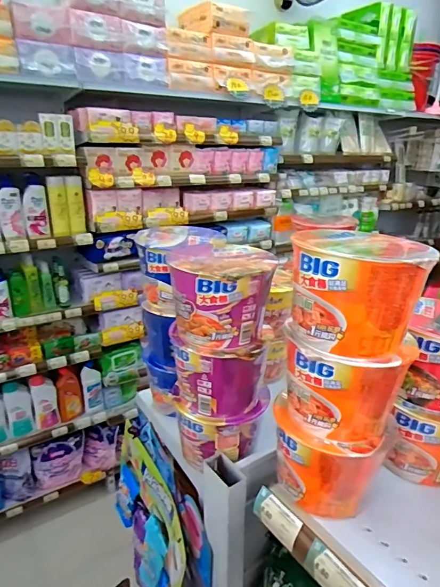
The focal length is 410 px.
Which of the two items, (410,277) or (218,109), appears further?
(218,109)

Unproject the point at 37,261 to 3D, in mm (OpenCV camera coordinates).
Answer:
(-629, -109, 1427)

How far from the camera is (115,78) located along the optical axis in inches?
56.40

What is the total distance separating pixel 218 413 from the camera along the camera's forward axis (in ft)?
1.85

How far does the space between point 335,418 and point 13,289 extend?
1283mm

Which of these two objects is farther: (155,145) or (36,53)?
(155,145)

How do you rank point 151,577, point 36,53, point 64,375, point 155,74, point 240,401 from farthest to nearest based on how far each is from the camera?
1. point 64,375
2. point 155,74
3. point 36,53
4. point 151,577
5. point 240,401

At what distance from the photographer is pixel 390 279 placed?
38.3 cm

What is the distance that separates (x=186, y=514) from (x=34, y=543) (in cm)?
142.0

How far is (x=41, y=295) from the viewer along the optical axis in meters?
1.49

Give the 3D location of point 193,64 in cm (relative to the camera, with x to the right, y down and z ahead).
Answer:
(-9.9, -84.5, 152.8)

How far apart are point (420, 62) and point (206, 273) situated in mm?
2531

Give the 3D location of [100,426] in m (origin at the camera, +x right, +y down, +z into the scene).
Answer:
(-0.536, 0.595, 1.854)

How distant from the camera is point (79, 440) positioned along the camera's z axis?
1.82 m

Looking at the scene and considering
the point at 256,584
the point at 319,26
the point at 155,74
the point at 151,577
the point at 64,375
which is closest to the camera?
the point at 256,584

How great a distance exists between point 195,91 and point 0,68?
668 millimetres

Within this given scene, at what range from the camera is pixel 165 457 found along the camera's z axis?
739 mm

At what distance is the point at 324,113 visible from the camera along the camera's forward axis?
2102mm

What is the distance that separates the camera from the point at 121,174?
4.936ft

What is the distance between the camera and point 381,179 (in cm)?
238.9

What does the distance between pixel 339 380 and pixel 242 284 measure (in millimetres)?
153

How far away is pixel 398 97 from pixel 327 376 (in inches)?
90.51

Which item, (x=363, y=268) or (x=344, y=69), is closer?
(x=363, y=268)
